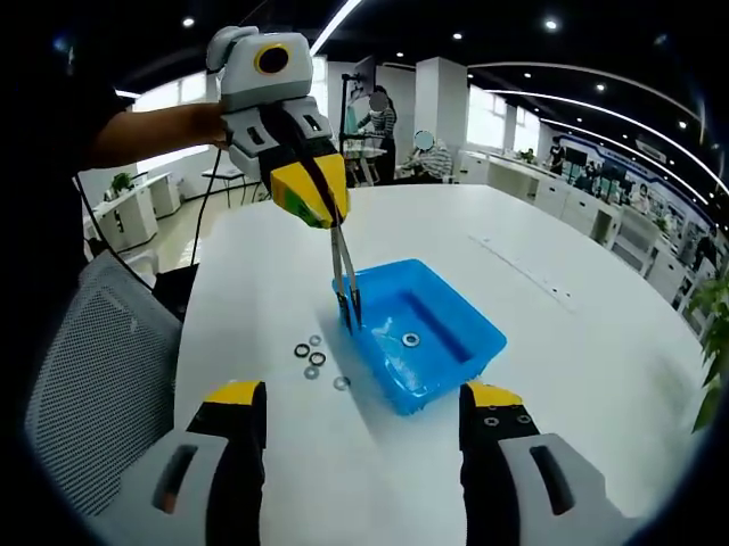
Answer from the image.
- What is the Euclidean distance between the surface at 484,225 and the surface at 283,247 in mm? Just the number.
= 502
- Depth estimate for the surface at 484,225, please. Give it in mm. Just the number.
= 578
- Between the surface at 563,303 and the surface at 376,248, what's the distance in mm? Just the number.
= 367
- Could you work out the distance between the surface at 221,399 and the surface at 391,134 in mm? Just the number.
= 2661
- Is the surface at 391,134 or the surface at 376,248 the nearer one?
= surface at 376,248
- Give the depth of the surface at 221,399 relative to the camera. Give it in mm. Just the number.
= 72
